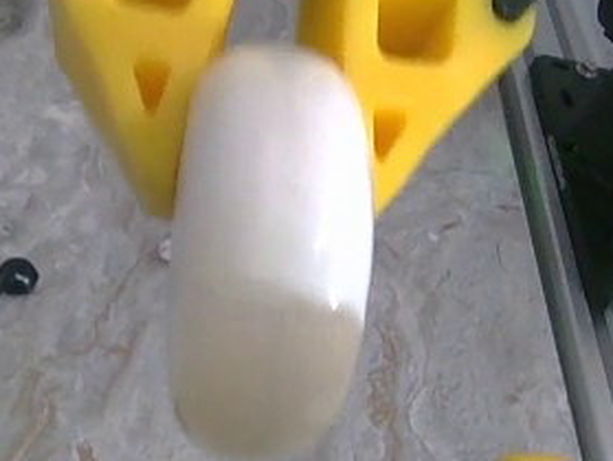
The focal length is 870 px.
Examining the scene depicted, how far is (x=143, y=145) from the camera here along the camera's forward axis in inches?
4.15

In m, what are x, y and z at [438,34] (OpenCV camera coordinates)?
(0.018, -0.026, 0.116)

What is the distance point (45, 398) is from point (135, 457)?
0.041 m

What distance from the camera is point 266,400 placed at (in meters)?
0.087

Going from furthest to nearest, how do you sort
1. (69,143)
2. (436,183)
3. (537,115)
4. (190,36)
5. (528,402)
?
1. (537,115)
2. (436,183)
3. (69,143)
4. (528,402)
5. (190,36)

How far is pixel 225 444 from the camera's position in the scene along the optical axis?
0.093 m

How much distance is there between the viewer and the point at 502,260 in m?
0.438

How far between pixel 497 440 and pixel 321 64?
29.6cm

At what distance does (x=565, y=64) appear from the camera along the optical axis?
560mm

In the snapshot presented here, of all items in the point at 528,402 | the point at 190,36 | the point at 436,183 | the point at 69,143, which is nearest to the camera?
the point at 190,36

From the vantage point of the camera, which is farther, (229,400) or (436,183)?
(436,183)

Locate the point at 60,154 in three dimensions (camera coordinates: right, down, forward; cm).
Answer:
(-11.9, -3.7, 40.8)

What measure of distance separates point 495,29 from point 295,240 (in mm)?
47

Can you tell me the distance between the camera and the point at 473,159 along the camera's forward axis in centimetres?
48.7

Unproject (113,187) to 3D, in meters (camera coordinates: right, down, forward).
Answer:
(-0.092, -0.020, 0.402)

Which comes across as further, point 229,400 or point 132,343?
point 132,343

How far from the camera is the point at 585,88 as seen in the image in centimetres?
54.5

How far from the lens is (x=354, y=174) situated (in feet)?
0.290

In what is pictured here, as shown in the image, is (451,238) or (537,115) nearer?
(451,238)

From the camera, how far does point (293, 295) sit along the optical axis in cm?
8.3

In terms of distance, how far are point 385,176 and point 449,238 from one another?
33.2 centimetres

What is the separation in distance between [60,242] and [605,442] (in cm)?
24.8

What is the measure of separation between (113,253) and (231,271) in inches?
11.98
